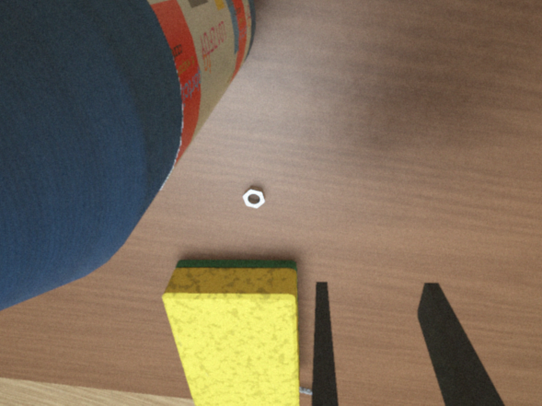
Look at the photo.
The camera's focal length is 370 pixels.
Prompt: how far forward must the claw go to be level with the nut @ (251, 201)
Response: 7.3 cm

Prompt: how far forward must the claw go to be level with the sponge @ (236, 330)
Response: 4.6 cm

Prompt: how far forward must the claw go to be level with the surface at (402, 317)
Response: 7.3 cm

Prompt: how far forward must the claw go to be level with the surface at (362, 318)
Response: 7.3 cm

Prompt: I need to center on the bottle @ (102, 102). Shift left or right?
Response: Left

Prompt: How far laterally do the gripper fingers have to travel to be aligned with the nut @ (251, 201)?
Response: 4.9 cm to the left

